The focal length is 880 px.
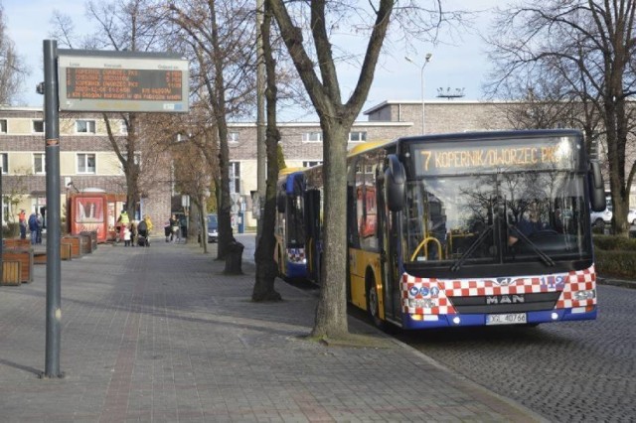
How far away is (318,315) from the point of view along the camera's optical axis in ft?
38.0

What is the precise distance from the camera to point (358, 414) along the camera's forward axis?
738 centimetres

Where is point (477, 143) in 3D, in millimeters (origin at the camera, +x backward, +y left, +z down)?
(-11711, -2130, -909)

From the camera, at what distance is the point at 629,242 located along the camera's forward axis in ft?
83.1

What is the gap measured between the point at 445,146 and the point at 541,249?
6.04 feet

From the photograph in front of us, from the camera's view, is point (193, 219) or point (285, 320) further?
point (193, 219)

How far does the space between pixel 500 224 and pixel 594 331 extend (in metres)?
2.88

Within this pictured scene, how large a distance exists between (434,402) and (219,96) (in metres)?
17.9

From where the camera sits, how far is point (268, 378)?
9.02 m

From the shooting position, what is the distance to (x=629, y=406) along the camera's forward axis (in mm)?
8016

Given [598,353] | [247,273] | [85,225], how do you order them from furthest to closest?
[85,225]
[247,273]
[598,353]

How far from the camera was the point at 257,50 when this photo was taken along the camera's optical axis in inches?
609

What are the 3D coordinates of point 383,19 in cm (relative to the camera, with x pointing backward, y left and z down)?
(-1114, -83, -244)

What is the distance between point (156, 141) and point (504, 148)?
20.5 meters

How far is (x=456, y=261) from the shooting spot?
11.3m

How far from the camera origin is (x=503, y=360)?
1080 cm

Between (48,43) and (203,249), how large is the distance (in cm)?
3180

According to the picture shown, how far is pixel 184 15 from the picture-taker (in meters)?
24.1

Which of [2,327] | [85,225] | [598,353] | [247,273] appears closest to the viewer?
[598,353]

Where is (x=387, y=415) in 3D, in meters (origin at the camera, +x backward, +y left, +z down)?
(-7.34, -0.58, 1.71)

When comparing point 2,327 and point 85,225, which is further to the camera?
point 85,225

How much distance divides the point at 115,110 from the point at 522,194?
18.4ft

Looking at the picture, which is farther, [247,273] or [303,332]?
[247,273]
